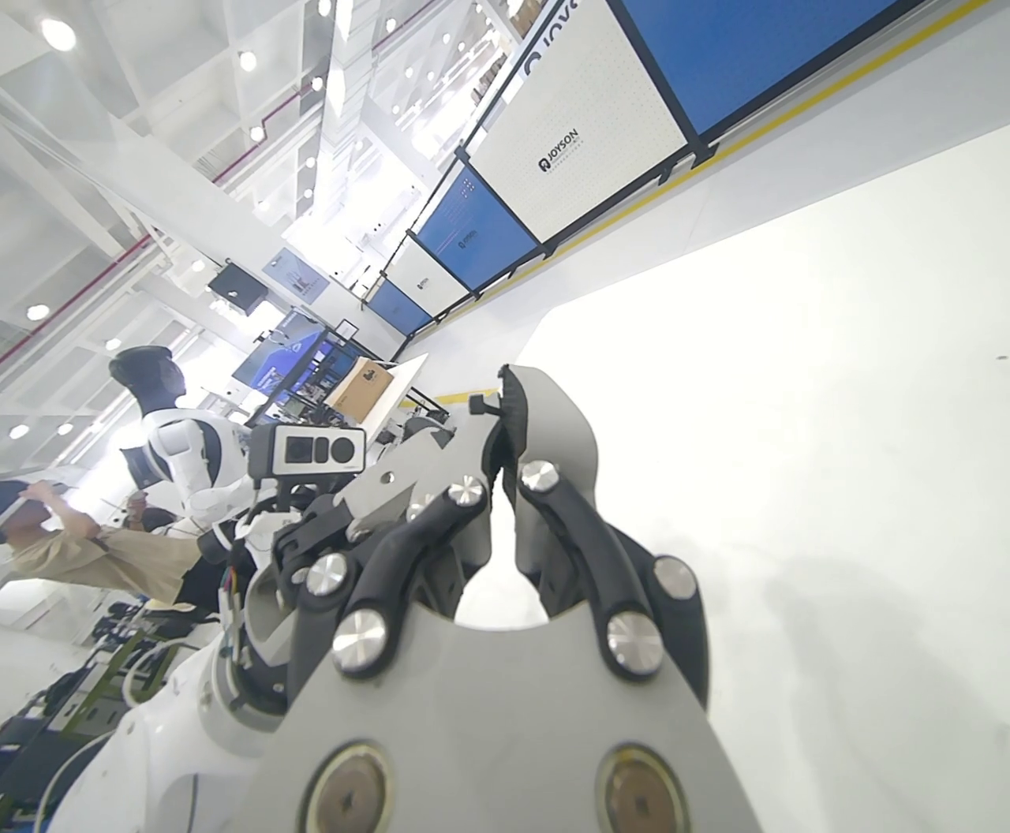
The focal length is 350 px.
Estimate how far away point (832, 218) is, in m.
0.330
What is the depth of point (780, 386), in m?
0.273
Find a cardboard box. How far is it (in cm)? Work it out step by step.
Position in the image: (363, 386)
Edges: (342, 413), (377, 363)
Span in the image = sqrt((377 - 342)**2 + (413 - 363)**2) = 61 px
True span ~ 30.2 cm
Distance from the camera = focal length * true span / span in the image = 350 * 30.2 / 61 = 173.3 cm
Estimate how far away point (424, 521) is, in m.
0.081
